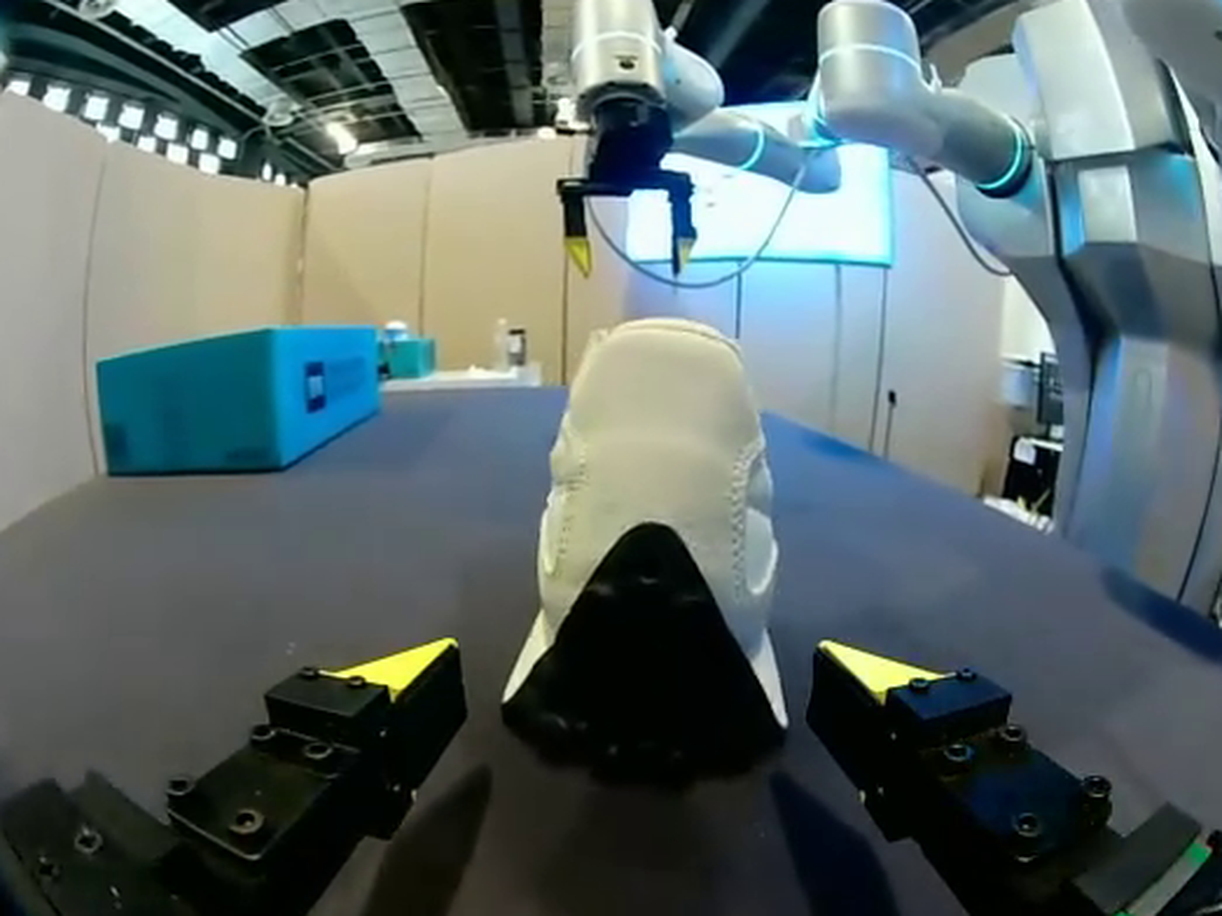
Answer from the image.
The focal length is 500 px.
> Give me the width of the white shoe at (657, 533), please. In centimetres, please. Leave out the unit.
6.3
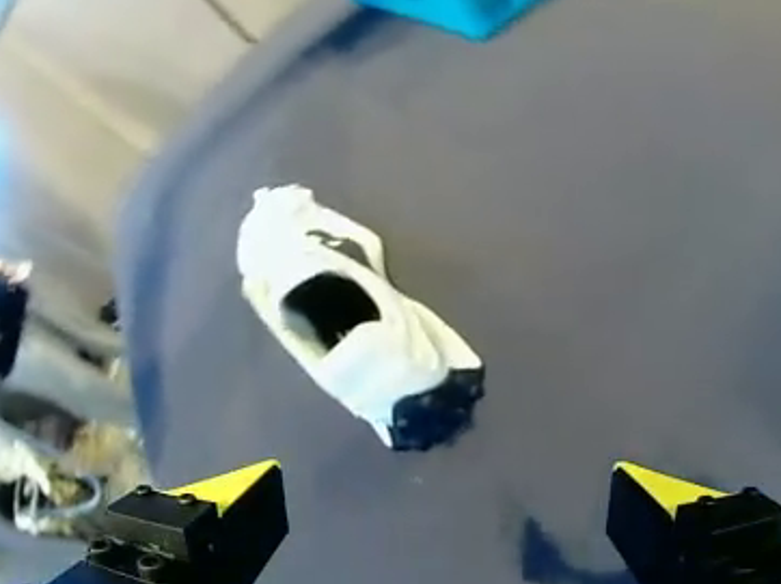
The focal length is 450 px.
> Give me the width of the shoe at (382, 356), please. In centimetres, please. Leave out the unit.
8.0
